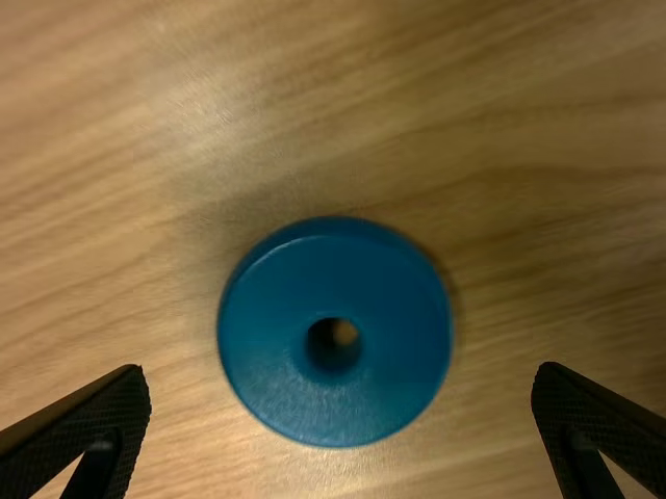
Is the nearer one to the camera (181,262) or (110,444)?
(110,444)

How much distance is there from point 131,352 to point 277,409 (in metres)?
0.056

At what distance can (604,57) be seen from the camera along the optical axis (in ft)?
0.366

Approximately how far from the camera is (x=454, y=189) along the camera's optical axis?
0.120 meters

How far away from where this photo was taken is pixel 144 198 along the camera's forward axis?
0.125 metres

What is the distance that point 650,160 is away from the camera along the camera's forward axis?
11.6 cm

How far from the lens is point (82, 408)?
6.7 cm

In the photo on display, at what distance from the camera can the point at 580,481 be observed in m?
0.067

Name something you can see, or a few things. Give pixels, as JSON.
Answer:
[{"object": "dark blue ring", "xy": [271, 385]}]

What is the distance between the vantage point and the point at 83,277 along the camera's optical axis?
0.131 metres

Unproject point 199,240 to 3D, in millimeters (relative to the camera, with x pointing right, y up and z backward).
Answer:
(-43, 2, -127)

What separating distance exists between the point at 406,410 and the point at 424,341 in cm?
2.1

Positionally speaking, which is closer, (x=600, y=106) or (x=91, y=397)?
(x=91, y=397)

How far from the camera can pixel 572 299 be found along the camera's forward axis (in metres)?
0.124

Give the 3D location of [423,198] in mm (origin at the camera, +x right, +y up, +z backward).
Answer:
(26, 15, -121)

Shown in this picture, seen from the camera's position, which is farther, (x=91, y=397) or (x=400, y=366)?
(x=400, y=366)

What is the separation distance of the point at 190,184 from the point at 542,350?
0.397 ft

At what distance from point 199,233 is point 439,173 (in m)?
0.075
